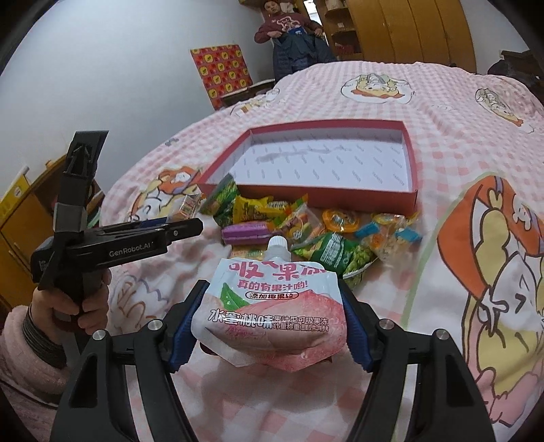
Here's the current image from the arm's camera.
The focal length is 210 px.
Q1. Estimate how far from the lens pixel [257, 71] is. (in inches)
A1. Roughly 92.5 in from the viewpoint.

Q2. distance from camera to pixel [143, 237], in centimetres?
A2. It's roughly 13.3 cm from the lens.

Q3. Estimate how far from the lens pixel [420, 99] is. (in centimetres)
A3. Its depth is about 37.4 cm.

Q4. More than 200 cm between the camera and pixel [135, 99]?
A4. No.

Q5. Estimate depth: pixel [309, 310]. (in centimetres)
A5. Somewhere near 8.8 cm.

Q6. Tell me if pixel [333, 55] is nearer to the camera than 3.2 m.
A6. Yes.

